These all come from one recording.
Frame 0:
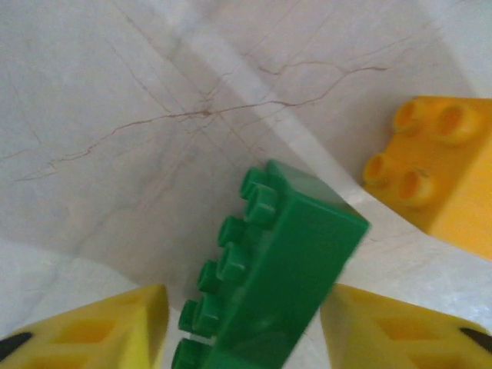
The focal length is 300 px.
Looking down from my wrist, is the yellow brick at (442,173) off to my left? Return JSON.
{"value": false}
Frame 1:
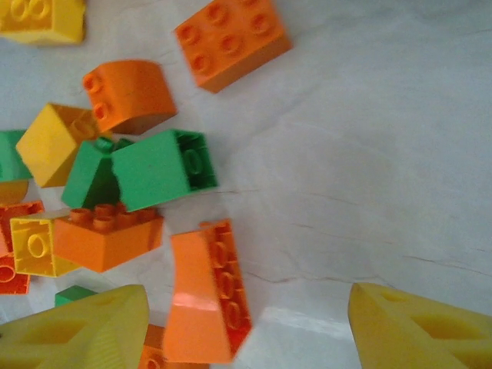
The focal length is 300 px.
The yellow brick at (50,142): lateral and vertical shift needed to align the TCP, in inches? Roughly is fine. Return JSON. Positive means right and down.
{"right_in": -4, "down_in": -1}
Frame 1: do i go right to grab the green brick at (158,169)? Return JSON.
{"value": false}
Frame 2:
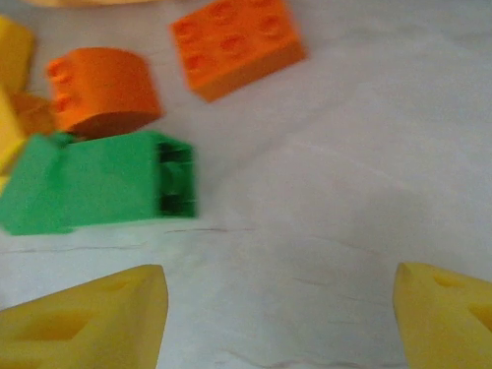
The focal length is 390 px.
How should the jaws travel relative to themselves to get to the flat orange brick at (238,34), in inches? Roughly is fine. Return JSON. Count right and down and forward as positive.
{"right_in": -1, "down_in": -2, "forward_in": 3}
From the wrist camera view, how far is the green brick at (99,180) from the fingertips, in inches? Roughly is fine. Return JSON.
{"value_in": 3}
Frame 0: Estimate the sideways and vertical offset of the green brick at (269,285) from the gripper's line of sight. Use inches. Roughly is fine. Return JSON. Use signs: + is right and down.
{"right_in": 0, "down_in": -1}
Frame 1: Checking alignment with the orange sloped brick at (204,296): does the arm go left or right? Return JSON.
{"value": "left"}
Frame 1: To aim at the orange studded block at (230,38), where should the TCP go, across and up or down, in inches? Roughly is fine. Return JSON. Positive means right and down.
{"right_in": 0, "down_in": -3}
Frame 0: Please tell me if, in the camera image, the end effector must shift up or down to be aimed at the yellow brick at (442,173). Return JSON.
{"value": "up"}
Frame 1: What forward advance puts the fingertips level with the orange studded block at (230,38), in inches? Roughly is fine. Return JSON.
{"value_in": 3}
